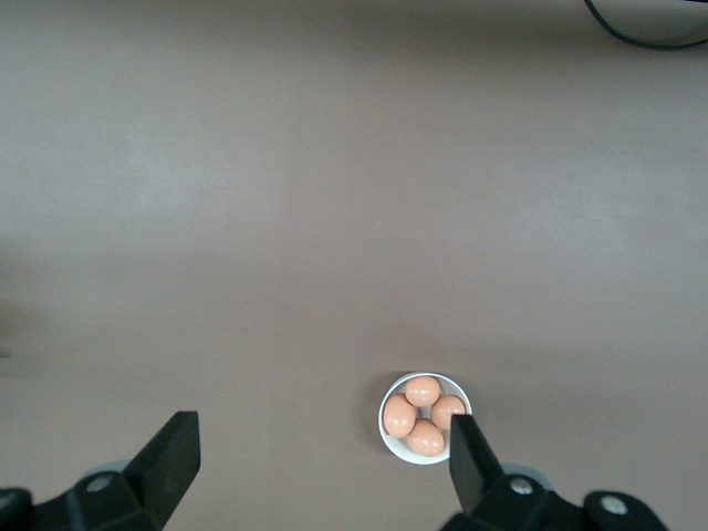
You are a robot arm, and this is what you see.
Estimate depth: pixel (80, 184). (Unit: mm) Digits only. 554
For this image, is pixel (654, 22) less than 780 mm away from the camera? Yes.
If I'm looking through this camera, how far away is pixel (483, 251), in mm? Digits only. 568
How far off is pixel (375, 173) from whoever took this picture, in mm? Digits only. 559
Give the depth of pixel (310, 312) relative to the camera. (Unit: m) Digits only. 0.569
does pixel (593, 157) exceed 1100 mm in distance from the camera No.
